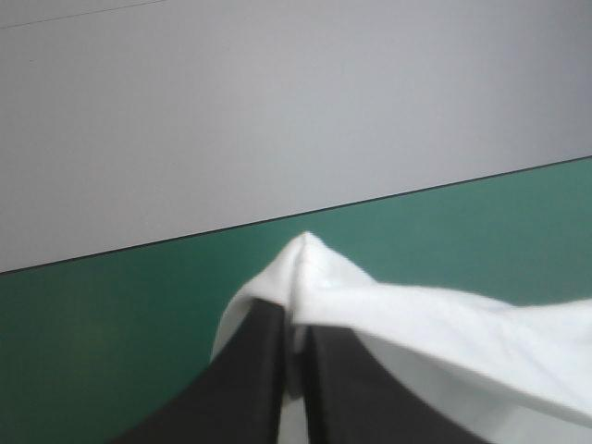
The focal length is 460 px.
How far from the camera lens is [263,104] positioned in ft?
1.520

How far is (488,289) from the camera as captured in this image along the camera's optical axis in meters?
0.335

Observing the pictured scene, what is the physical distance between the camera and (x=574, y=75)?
46.7cm

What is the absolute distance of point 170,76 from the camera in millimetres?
495

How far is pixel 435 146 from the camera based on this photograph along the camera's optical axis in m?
0.420

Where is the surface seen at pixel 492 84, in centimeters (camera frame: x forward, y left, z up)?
(46.4, -20.1, 11.5)

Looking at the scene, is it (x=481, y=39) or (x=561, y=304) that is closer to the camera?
(x=561, y=304)

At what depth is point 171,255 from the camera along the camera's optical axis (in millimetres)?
364

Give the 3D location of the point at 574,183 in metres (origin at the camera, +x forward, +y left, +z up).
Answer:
(0.387, -0.236, 0.013)

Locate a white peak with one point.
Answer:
[310, 264]

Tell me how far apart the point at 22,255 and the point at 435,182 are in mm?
347

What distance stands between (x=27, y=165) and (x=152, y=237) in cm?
15.5

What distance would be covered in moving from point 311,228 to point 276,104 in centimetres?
15.3

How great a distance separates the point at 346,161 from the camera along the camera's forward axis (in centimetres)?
41.4

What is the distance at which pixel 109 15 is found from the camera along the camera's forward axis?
1.849 ft

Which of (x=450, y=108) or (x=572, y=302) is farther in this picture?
(x=450, y=108)

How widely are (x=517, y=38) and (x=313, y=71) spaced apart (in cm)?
22.6

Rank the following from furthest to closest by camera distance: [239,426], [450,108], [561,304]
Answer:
[450,108] → [561,304] → [239,426]
